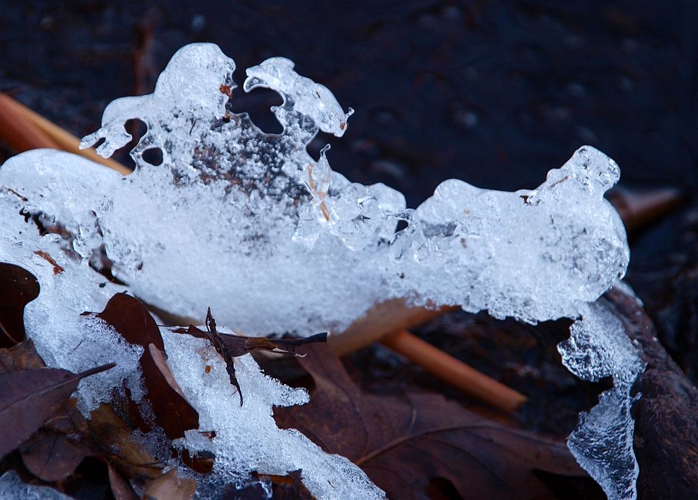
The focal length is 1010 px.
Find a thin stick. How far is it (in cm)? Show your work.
Pixel: (454, 371)
Edges: (384, 336), (518, 406)
Size in pixels = √((518 − 384)² + (406 − 336)²) = 151 px
Physical size ≈ 6.2 cm
Distance = focal length × physical size / size in pixels = 1010 × 6.2 / 151 = 41.5 cm
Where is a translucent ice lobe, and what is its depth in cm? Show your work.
Pixel: (524, 243)
Edges: (405, 264), (620, 224)
Size in pixels = √((620 − 405)² + (264 − 224)²) = 219 px
Physical size ≈ 7.4 cm
Distance = focal length × physical size / size in pixels = 1010 × 7.4 / 219 = 34.1 cm
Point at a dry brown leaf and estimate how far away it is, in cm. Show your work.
Pixel: (151, 367)
Edges: (117, 293), (183, 436)
Size in pixels = √((183 − 117)² + (436 − 293)²) = 157 px
Physical size ≈ 4.6 cm
Distance = focal length × physical size / size in pixels = 1010 × 4.6 / 157 = 29.6 cm
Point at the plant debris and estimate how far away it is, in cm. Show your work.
Pixel: (243, 345)
Edges: (172, 329), (326, 341)
Size in pixels = √((326 − 172)² + (341 − 329)²) = 154 px
Physical size ≈ 4.6 cm
Distance = focal length × physical size / size in pixels = 1010 × 4.6 / 154 = 30.2 cm
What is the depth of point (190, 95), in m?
0.334
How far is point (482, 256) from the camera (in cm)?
34.7
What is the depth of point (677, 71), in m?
0.613
